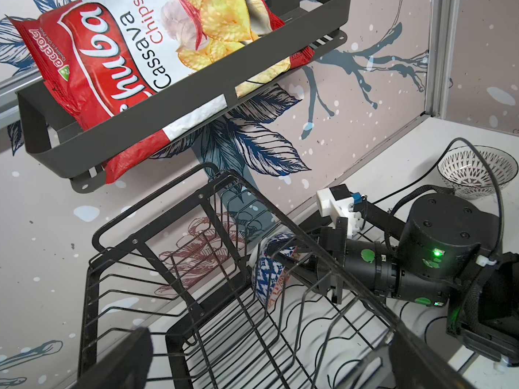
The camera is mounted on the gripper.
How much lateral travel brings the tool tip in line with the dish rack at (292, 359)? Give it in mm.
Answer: Right 38 millimeters.
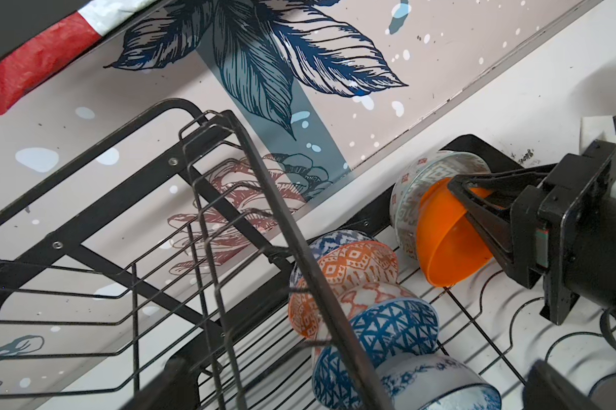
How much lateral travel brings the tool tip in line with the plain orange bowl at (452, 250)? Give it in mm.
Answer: Right 93 millimeters.
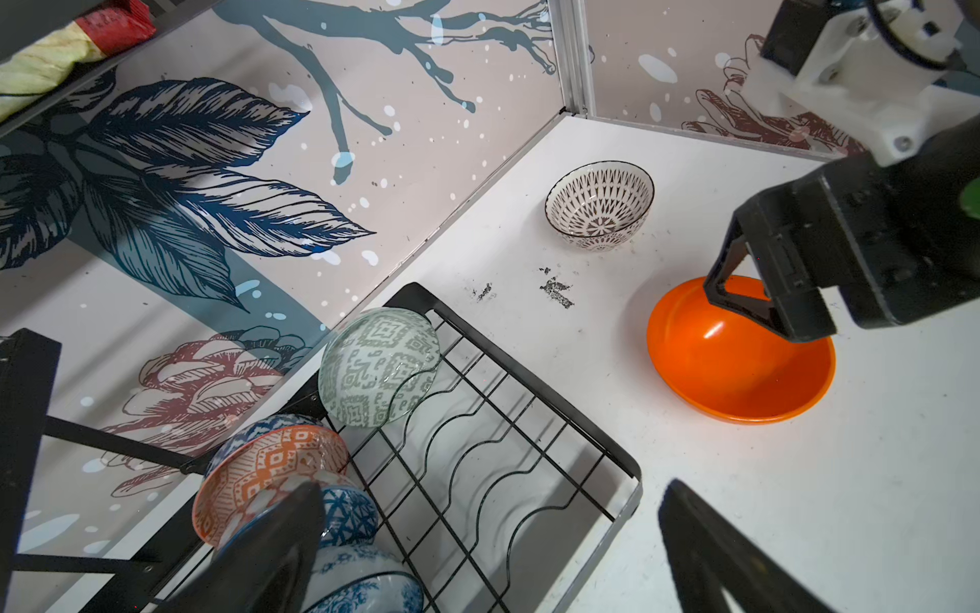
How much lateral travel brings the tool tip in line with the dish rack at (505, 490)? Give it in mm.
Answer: Right 17 millimeters.
